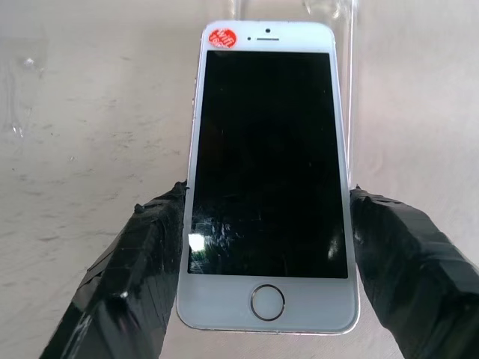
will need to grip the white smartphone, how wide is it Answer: 5.4 centimetres.
